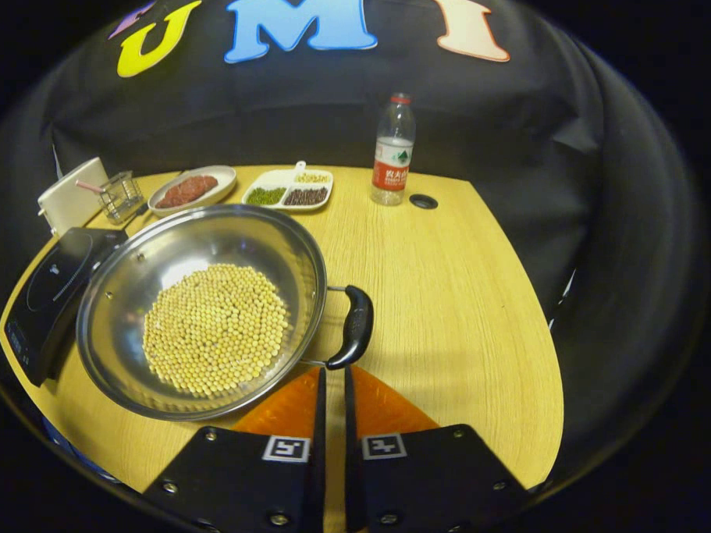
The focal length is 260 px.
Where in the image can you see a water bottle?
(392, 151)

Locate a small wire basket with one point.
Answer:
(121, 193)

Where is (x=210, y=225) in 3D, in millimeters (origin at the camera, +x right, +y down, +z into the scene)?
(-172, -57, 259)

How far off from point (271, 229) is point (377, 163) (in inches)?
10.09

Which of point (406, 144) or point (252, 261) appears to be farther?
point (406, 144)

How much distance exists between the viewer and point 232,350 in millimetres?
203

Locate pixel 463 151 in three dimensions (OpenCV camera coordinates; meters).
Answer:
(0.270, -0.312, 0.509)

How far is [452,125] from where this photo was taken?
462 mm

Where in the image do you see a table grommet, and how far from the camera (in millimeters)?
(424,201), 471 millimeters

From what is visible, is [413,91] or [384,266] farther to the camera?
[413,91]

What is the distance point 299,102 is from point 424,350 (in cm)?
60.3

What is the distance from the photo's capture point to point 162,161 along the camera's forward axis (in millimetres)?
548

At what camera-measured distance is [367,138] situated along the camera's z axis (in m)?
0.519

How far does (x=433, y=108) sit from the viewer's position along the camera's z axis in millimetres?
439

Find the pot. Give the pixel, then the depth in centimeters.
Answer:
(204, 311), 22.8 centimeters

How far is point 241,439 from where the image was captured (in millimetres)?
61

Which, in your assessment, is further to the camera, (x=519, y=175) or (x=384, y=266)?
(x=519, y=175)

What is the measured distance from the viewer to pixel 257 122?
489 mm

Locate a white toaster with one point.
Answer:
(71,193)

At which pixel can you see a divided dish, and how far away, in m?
(289, 190), 0.452 m

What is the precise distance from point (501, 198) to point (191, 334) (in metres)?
0.722

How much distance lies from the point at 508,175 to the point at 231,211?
629mm

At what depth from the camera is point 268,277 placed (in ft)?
0.861
